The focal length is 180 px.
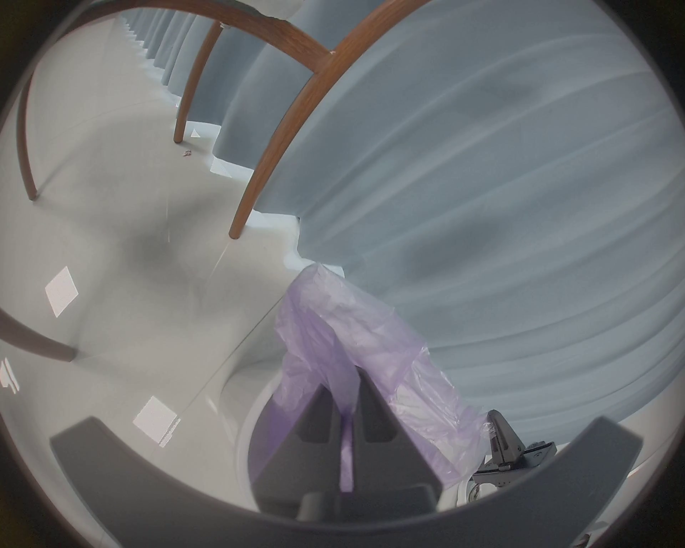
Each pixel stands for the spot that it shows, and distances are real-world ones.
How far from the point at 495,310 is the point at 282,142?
0.534m

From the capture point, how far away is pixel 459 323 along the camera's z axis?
1.365ft

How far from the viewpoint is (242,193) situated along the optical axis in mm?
441

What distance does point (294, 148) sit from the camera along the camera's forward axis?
284 mm

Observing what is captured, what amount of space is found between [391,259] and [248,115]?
1.507 feet

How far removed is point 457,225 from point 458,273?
0.330 feet

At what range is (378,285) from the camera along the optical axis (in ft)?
1.492

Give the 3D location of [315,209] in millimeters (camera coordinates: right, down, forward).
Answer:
(-67, -165, 451)

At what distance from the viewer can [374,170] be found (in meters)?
0.321

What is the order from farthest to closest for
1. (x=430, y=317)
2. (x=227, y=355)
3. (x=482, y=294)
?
(x=430, y=317)
(x=482, y=294)
(x=227, y=355)

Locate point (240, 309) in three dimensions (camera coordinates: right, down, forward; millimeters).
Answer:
(-214, 73, 356)

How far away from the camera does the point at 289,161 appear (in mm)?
310

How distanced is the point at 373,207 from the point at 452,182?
0.143 metres

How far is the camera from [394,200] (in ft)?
0.991

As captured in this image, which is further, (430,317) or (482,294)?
(430,317)

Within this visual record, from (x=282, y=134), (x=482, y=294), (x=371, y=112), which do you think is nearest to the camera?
(x=282, y=134)

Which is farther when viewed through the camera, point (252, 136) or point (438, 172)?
point (252, 136)

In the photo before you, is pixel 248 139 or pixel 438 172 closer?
pixel 438 172

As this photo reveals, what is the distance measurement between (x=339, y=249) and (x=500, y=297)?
1.323ft

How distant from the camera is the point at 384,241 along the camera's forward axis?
0.432m

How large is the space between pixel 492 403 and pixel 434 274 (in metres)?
0.689

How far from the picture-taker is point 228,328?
32.4cm

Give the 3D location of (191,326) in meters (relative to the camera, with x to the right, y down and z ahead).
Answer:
(-0.280, 0.096, 0.275)
